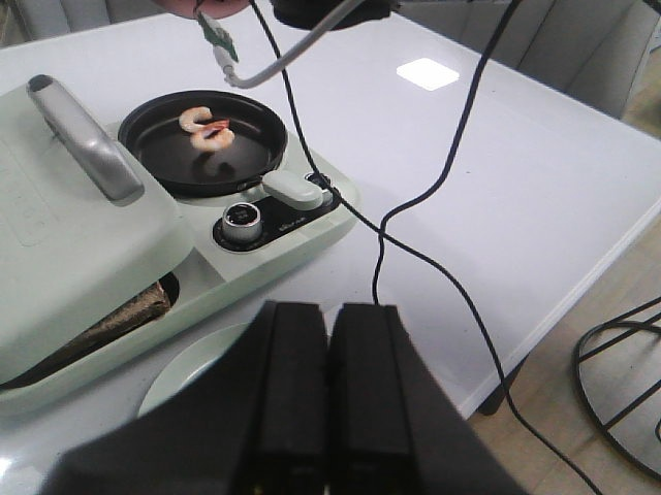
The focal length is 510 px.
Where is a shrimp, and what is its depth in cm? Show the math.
Pixel: (196, 113)
Endpoints: (180, 126), (210, 111)
Span in the image = √((210 − 180)² + (126 − 111)²) = 34 px
Real span ≈ 3.7 cm
Depth = focal length × real span ÷ span in the image = 510 × 3.7 ÷ 34 = 55.5 cm
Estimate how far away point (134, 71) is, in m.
0.738
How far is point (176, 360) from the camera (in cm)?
39.1
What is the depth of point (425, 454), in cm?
6.7
